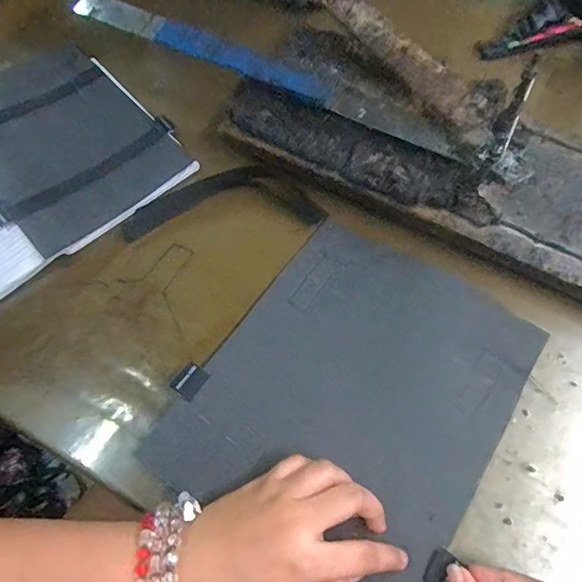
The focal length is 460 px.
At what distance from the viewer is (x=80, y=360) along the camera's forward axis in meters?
0.387

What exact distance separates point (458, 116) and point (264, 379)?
25.9cm

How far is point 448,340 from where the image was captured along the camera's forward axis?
0.370 meters

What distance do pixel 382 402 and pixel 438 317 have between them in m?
0.083

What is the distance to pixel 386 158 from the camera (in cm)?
40.4

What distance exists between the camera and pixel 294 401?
36.4 centimetres

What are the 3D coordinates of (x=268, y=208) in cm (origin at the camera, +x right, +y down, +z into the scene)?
(-2.1, -7.7, 43.5)

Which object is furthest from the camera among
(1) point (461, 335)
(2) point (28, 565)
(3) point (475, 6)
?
(3) point (475, 6)

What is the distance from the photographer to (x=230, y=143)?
0.440m

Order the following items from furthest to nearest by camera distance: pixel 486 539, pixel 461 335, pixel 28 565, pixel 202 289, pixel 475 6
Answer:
pixel 475 6
pixel 202 289
pixel 461 335
pixel 486 539
pixel 28 565

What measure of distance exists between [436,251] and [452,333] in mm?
70

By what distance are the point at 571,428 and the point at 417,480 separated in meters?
0.119

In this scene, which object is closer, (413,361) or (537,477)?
(537,477)

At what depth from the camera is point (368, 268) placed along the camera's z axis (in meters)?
0.399

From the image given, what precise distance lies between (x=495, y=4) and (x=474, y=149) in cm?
30.9

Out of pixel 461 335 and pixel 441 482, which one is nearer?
pixel 441 482

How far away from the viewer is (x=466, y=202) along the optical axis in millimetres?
380

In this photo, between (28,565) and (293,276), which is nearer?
(28,565)

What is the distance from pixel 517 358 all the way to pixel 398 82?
0.813ft

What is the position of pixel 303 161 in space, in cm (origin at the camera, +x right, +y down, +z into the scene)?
(1.1, -11.8, 42.5)

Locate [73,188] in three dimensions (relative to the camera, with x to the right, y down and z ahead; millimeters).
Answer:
(-208, -98, 445)

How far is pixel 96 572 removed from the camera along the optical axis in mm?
277

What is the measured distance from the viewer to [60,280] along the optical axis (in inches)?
16.31
